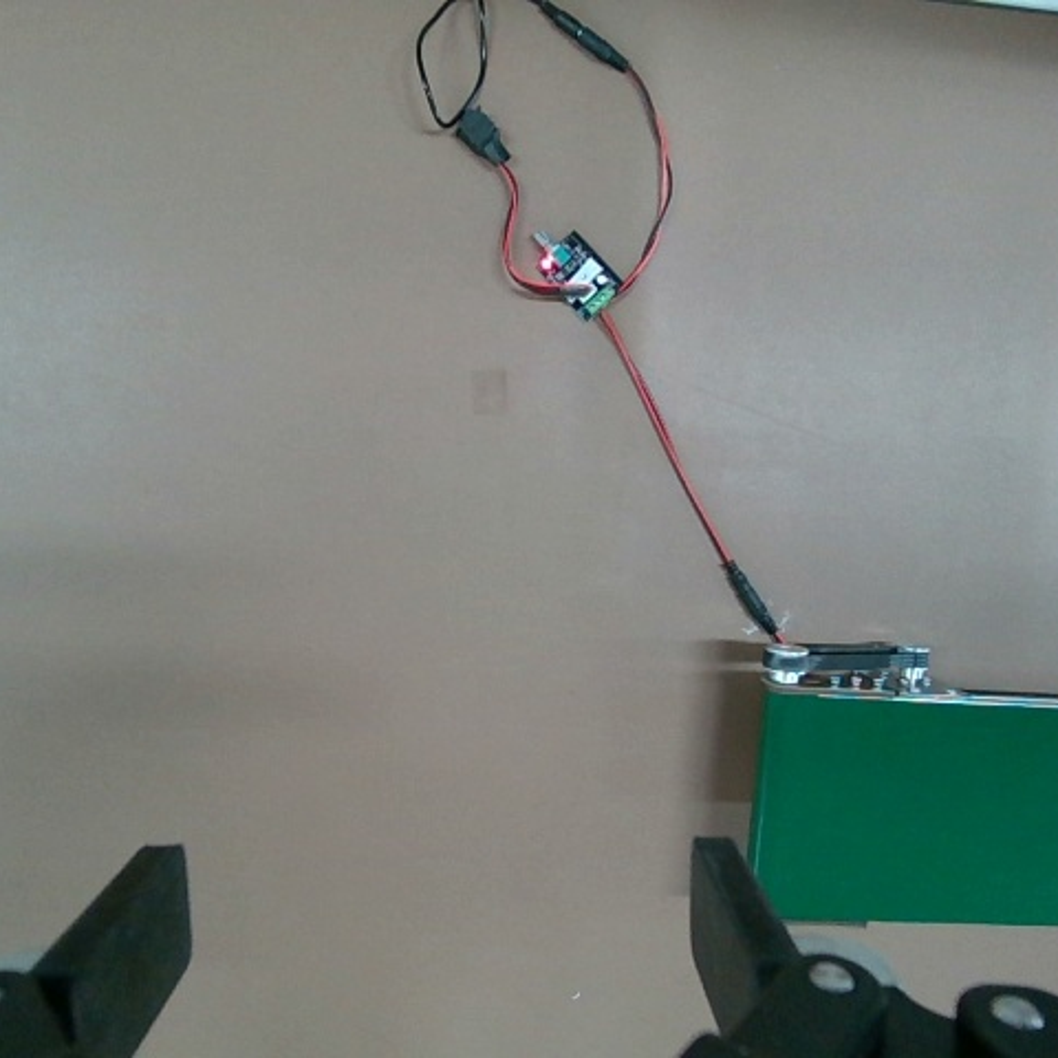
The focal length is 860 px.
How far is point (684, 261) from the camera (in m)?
0.57
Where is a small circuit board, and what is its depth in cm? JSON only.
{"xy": [571, 263], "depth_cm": 55.6}
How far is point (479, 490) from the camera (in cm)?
57.6
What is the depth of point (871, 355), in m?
0.58
